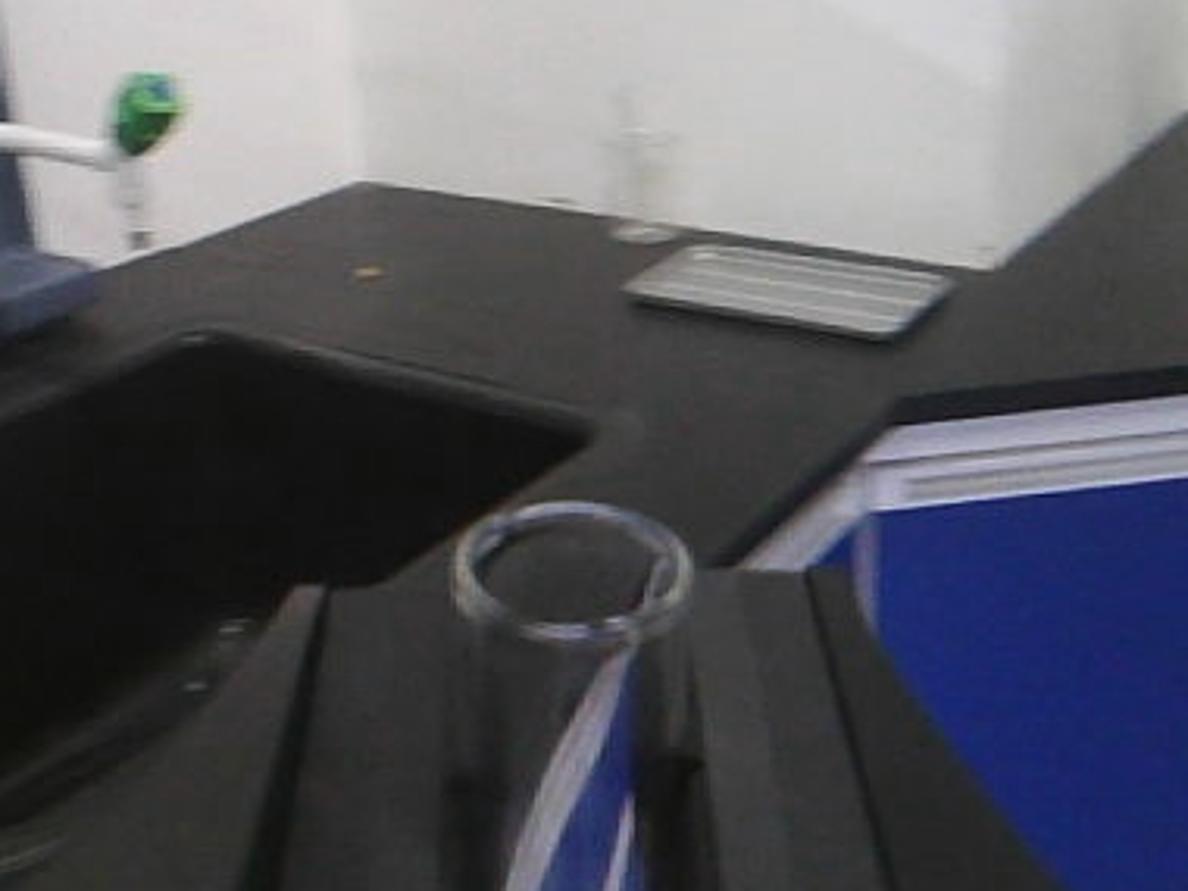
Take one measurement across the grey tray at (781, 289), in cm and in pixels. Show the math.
True size ≈ 23.4 cm
Opposite edges: (647, 272), (926, 308)
Apparent size = √((926 - 647)² + (308 - 272)²) = 281 px
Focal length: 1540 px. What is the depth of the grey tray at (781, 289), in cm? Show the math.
Distance = focal length · true size / apparent size = 1540 · 23.4 / 281 = 128.2 cm
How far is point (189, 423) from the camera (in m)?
1.225
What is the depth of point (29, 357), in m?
1.184
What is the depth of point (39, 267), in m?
1.247
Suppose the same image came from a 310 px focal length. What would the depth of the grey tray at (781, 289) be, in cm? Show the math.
Distance = focal length · true size / apparent size = 310 · 23.4 / 281 = 25.8 cm
